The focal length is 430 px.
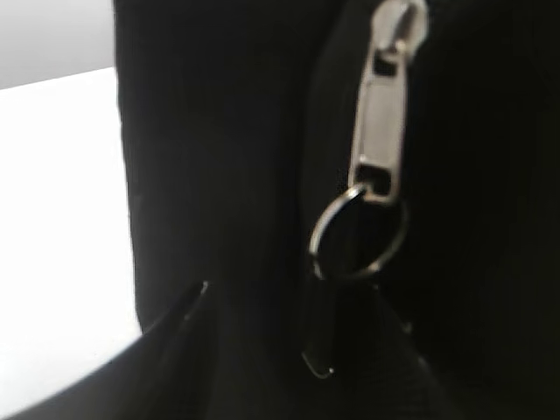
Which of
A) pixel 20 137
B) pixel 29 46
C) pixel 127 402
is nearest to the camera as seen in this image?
pixel 127 402

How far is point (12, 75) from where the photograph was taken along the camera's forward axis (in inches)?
17.14

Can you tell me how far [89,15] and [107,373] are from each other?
18.11 inches

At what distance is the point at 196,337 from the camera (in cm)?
9.4

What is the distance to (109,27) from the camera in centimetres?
46.1

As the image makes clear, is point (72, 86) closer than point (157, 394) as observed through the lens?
No

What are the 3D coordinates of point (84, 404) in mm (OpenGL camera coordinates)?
(-29, -30, -64)

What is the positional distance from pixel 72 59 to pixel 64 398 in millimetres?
470

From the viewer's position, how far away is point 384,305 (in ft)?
0.329

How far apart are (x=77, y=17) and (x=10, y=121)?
0.161 metres

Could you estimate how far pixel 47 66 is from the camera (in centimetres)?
44.9

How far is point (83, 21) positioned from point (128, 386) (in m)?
0.465

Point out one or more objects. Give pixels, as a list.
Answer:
- black fabric (220, 157)

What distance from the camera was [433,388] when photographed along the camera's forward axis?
7.1cm

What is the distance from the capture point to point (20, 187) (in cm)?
27.8

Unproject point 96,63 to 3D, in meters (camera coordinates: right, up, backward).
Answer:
(-0.203, 0.147, -0.474)

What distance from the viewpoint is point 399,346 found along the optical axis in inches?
3.38

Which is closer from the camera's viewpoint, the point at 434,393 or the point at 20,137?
the point at 434,393
